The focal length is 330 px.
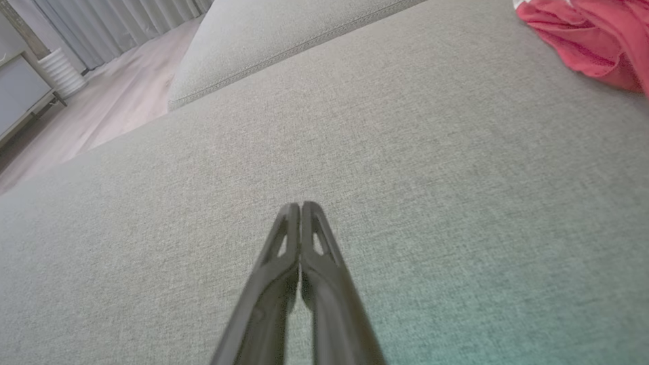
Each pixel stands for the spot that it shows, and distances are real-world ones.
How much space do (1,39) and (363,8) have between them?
11.099 feet

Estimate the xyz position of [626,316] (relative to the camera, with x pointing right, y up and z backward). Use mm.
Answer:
(101, -45, -115)

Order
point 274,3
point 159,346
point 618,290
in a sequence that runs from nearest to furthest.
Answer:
point 618,290, point 159,346, point 274,3

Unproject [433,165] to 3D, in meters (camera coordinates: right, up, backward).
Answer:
(0.057, 0.009, -0.181)

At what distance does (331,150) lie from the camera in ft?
0.707

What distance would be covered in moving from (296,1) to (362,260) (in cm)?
59.9

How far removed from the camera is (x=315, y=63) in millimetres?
336

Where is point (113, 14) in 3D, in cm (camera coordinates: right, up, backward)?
(-209.2, 167.4, -313.7)

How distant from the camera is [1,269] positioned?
0.253 m

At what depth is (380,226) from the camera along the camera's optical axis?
165 mm

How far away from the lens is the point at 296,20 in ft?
1.870

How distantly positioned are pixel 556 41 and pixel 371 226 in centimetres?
17.3

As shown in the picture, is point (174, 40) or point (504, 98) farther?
point (174, 40)

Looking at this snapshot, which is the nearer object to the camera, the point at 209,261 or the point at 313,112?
the point at 209,261

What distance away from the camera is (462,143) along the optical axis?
0.611 feet

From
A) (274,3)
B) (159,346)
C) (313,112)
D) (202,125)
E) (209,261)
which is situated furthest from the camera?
(274,3)

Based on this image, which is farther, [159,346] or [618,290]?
[159,346]

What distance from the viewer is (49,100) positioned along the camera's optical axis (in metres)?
2.413

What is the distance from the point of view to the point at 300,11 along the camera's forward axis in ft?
1.910

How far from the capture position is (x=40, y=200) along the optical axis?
1.097 feet

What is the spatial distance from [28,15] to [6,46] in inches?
20.94

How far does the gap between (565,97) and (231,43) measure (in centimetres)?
55.0

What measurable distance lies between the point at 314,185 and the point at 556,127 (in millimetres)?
127
